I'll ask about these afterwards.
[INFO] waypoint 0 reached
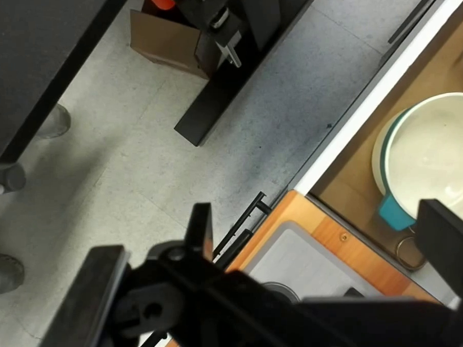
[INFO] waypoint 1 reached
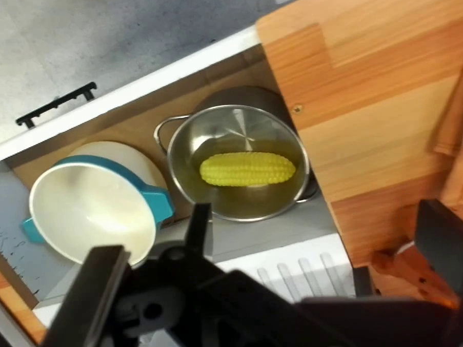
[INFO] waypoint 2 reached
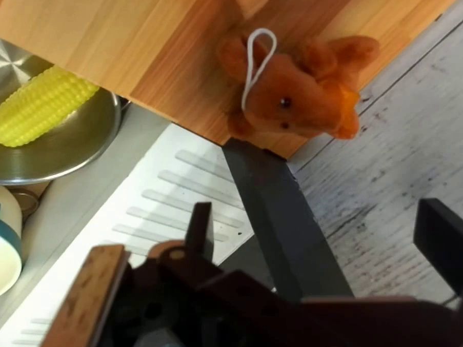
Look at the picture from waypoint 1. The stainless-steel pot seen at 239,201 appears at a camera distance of 359 millimeters.
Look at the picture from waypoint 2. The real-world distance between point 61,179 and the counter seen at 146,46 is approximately 185 millimeters.
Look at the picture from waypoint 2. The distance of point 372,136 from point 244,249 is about 143 millimeters.
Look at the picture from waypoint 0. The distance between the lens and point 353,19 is 853 millimeters.
